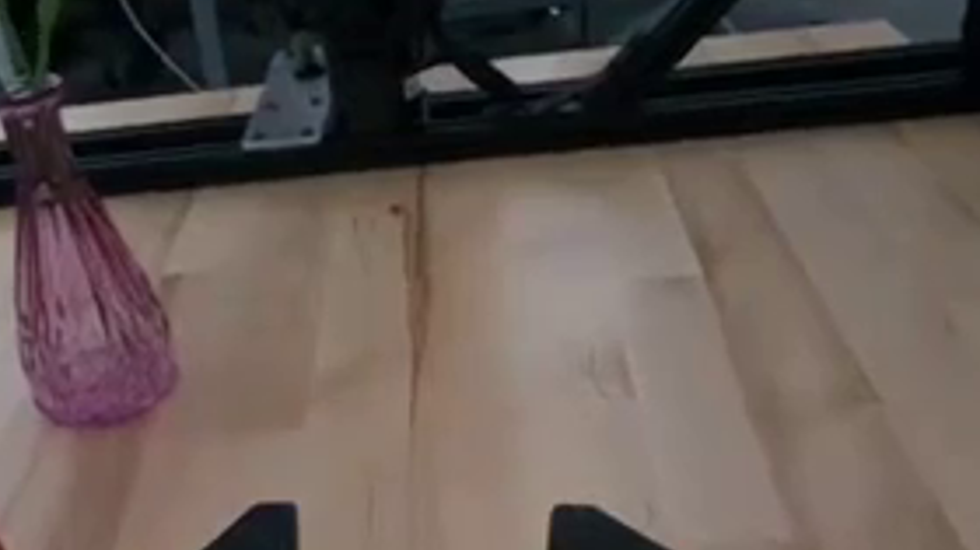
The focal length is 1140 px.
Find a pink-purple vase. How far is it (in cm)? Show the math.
Position in the image: (92, 317)
Edges: (8, 97), (121, 417)
Size in the image = √((121 − 8)² + (417 − 97)²) = 339 px
Physical size ≈ 14.4 cm
Depth = focal length × physical size / size in the image = 1140 × 14.4 / 339 = 48.4 cm
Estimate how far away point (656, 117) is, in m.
0.676
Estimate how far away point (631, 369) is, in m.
0.487
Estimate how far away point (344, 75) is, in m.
0.686
